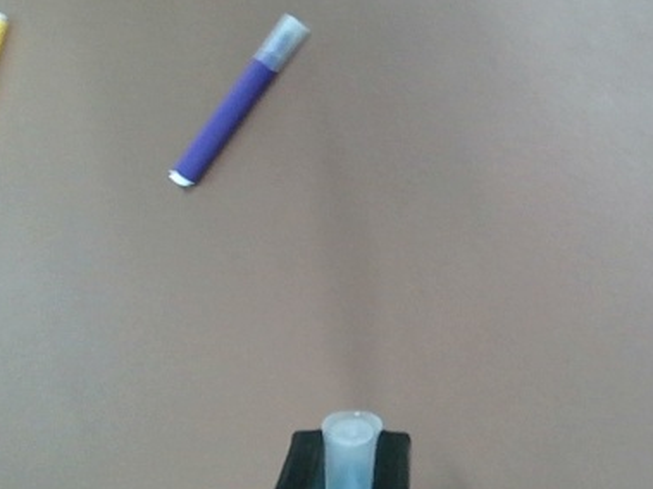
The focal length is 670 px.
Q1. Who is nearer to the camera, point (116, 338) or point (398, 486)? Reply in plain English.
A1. Point (398, 486), I think.

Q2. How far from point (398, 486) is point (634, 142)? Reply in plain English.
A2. 10.6 inches or so.

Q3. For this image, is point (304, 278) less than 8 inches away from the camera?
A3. no

